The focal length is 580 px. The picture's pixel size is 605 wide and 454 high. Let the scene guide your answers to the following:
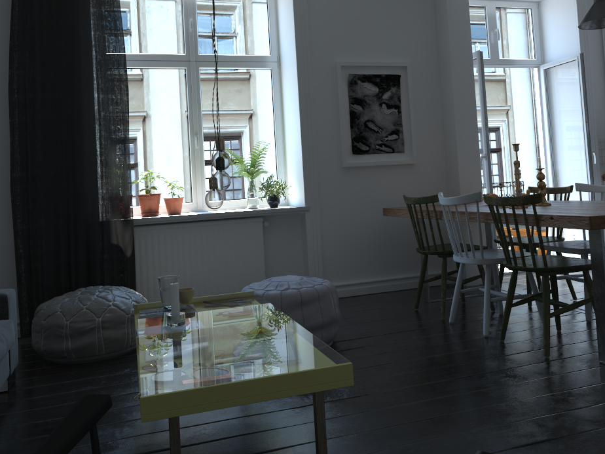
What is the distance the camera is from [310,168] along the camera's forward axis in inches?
185

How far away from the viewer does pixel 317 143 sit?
186 inches

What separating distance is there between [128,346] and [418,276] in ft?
8.37

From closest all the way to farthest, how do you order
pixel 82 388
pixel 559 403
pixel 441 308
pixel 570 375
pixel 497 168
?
pixel 559 403
pixel 570 375
pixel 82 388
pixel 441 308
pixel 497 168

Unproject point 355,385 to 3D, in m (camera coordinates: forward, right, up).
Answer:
(2.76, 0.25, -0.73)

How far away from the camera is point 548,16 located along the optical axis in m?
5.78

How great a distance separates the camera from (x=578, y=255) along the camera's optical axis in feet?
18.7

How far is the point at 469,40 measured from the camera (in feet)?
16.0

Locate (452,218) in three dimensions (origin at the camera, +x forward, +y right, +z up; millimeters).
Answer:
(3706, 966, 56)

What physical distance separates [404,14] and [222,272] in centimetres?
271

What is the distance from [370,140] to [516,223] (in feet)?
6.78

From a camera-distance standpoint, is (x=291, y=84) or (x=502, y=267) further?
(x=291, y=84)

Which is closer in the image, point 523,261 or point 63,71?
point 523,261

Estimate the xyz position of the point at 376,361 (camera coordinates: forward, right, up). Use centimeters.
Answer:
(309, 38, -69)

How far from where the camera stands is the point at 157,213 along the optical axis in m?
4.59

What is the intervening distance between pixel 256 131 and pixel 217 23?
3.30 ft

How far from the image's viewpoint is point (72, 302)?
3442mm

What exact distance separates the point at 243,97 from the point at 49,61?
163cm

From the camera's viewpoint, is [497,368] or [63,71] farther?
[63,71]

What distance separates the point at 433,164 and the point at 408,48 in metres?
1.05

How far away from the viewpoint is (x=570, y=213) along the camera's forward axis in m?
2.83

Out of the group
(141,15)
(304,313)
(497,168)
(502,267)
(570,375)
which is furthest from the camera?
(497,168)

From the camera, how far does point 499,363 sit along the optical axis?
2927 mm
